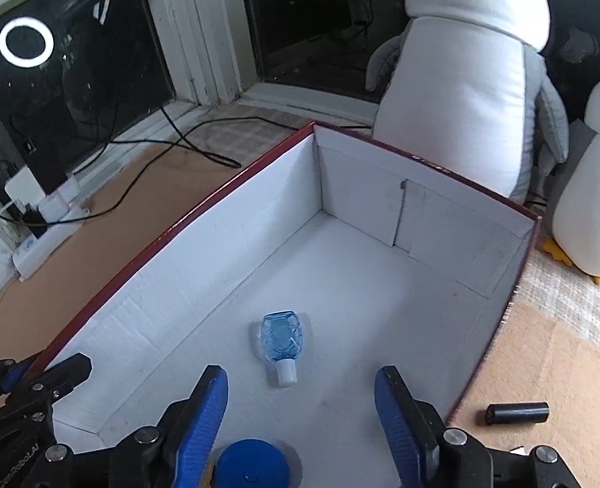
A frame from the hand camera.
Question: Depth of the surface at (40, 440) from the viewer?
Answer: approx. 0.09 metres

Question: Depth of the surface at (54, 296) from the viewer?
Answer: approx. 0.30 metres

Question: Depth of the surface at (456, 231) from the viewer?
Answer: approx. 0.23 metres

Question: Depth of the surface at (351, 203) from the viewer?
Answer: approx. 0.30 metres

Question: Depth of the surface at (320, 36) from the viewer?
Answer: approx. 0.43 metres

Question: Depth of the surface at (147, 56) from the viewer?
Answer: approx. 0.46 metres

